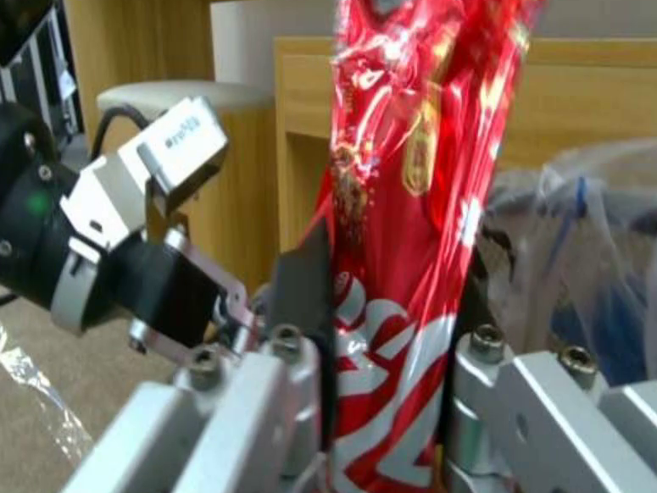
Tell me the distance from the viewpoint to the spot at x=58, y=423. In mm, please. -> Depth: 727 mm.
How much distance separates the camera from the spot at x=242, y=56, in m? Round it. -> The depth is 1.30 m.
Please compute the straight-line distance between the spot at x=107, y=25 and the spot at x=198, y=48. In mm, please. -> The distance is about 256 mm.
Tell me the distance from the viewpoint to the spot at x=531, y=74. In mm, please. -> Somewhere near 351 mm.
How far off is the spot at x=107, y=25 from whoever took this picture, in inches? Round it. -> It's roughly 40 in from the lens.
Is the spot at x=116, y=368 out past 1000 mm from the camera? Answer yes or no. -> no
